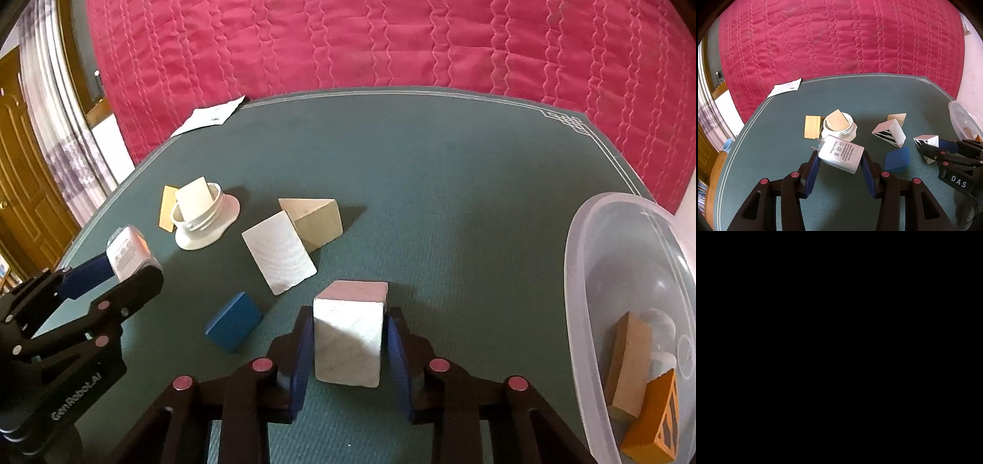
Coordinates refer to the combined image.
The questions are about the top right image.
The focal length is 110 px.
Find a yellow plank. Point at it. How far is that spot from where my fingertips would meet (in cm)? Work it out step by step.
Where the fingertips would meet: at (841, 153), depth: about 13.1 cm
Yellow plank: at (812, 127), depth: about 19.0 cm
Ahead = object depth - fingertip depth = 19.0 - 13.1 = 5.9 cm
Right of the fingertips: about -5.0 cm
Down from the fingertips: about -3.0 cm
Straight-line distance = sqrt(ahead^2 + right^2 + down^2) = sqrt(5.9^2 + (-5.0)^2 + (-3.0)^2) = 8.3 cm
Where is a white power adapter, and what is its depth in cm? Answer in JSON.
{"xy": [840, 157], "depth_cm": 10.6}
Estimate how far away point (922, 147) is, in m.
0.13
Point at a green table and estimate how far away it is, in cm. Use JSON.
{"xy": [858, 94], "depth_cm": 29.9}
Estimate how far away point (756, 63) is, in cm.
35.9
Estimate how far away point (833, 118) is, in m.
0.18
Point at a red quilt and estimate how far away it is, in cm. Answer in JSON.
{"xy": [840, 44], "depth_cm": 36.4}
